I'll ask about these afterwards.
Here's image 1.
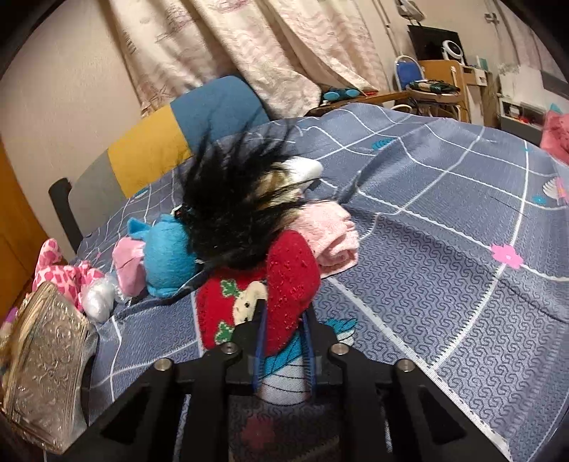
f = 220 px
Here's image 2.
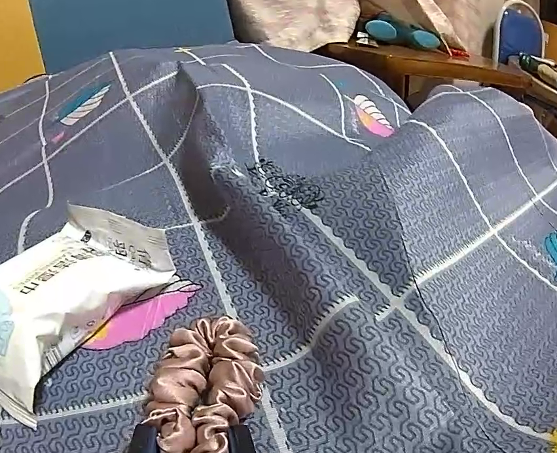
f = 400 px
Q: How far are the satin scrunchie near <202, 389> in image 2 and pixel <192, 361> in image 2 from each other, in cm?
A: 1.1 cm
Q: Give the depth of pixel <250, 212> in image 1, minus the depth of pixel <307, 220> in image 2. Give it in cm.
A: -7.6 cm
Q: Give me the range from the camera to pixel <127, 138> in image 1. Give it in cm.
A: 73.2 cm
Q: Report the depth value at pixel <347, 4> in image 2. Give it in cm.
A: 81.2 cm
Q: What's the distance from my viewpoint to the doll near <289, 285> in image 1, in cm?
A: 10.0 cm
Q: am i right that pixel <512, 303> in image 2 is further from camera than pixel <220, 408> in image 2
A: Yes
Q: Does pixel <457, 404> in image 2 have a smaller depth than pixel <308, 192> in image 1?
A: Yes
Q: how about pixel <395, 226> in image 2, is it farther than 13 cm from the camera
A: Yes
